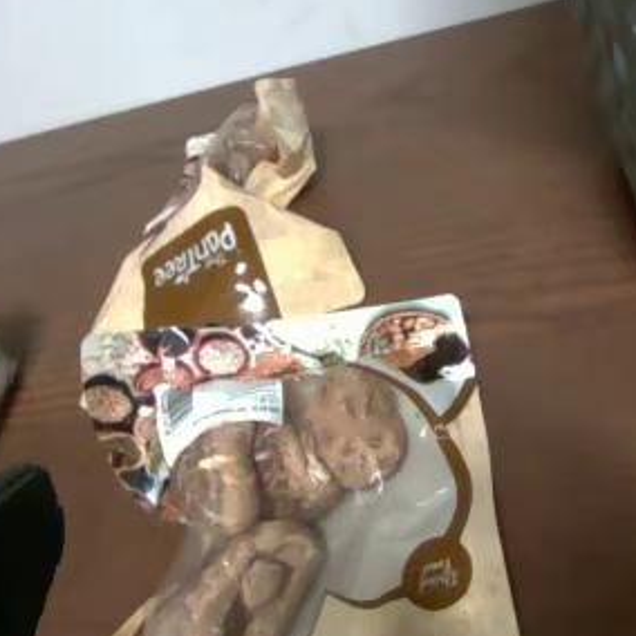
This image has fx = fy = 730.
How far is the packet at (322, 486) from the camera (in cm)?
26.7
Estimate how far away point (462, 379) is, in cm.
30.5
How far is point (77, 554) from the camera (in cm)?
29.6
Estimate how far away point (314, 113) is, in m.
0.551
